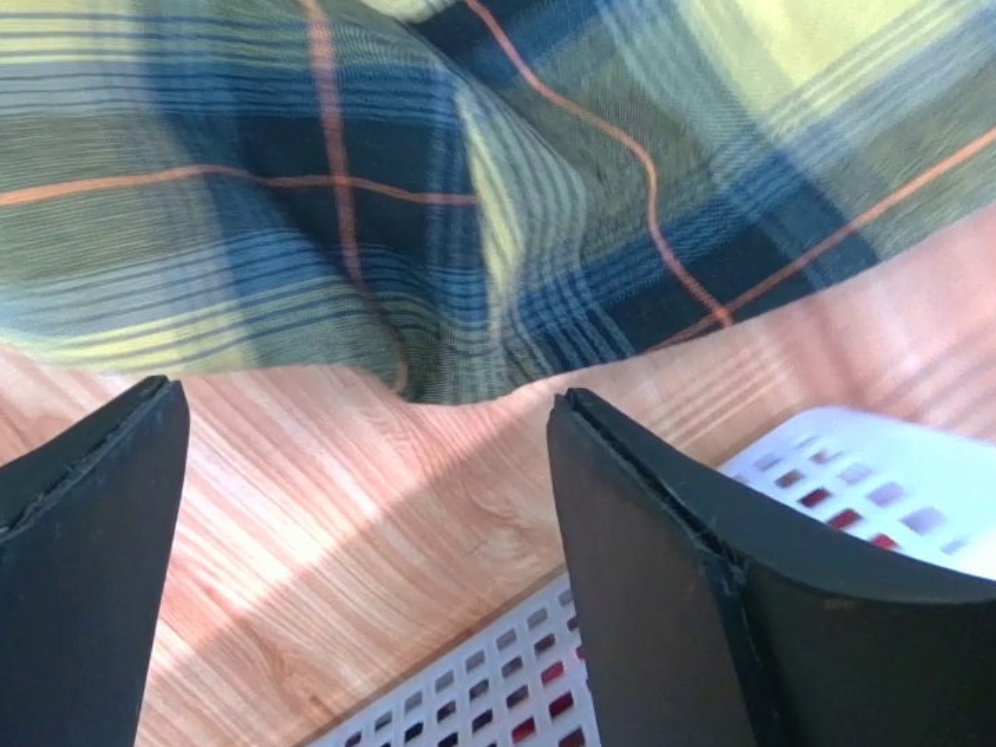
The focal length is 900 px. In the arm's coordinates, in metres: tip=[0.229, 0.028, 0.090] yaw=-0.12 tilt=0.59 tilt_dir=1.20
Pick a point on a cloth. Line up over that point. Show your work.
Cloth: pixel (443, 99)
Spot straight below the gripper: (325, 307)
Error right in the picture ≈ 0.024 m
Error up in the picture ≈ 0.047 m
Picture right, in the arm's axes = (cos(yaw), sin(yaw)) = (cos(-0.12), sin(-0.12)) = (0.993, -0.120)
Picture up, in the arm's axes = (-sin(yaw), cos(yaw)) = (0.120, 0.993)
Move = error right * picture right + error up * picture up = 0.024 * (0.993, -0.120) + 0.047 * (0.120, 0.993) = (0.029, 0.044) m
Target = tip + move = (0.229, 0.028) + (0.029, 0.044) = (0.258, 0.072) m
Distance to move = sqrt(0.029^2 + 0.044^2) = 0.053 m
Lined up already (within 0.02 m)? 0.053 >= 0.02, so no
